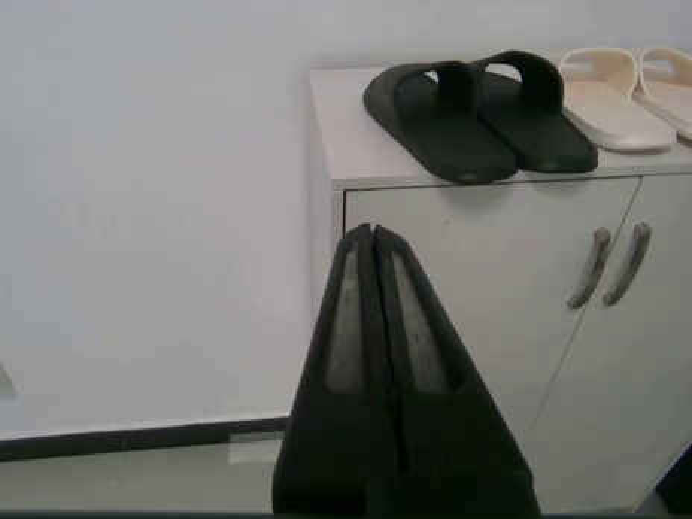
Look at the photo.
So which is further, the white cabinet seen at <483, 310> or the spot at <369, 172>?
white cabinet seen at <483, 310>
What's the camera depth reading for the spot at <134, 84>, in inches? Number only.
23.0
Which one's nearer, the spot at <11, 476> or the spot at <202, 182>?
spot at <202, 182>
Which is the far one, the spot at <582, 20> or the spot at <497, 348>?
spot at <582, 20>
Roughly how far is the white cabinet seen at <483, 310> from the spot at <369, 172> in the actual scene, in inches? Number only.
7.9
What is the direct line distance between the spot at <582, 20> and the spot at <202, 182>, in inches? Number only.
21.5
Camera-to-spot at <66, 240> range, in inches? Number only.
27.2
